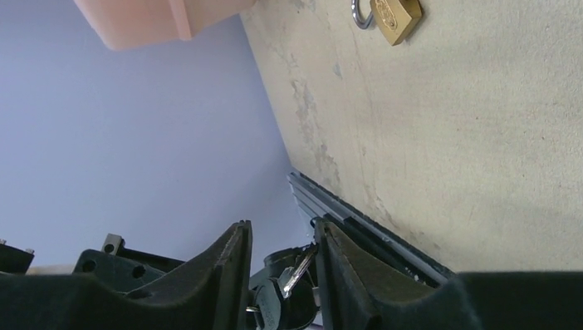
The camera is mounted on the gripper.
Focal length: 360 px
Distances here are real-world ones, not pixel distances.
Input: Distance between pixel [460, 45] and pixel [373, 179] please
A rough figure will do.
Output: 202 mm
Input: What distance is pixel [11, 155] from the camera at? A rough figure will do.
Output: 602 mm
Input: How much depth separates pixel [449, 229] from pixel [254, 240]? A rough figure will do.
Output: 482 mm
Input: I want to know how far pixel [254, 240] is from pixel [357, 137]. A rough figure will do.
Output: 455 mm
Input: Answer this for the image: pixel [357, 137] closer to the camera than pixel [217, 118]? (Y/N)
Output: Y
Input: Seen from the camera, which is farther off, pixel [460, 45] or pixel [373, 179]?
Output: pixel [373, 179]
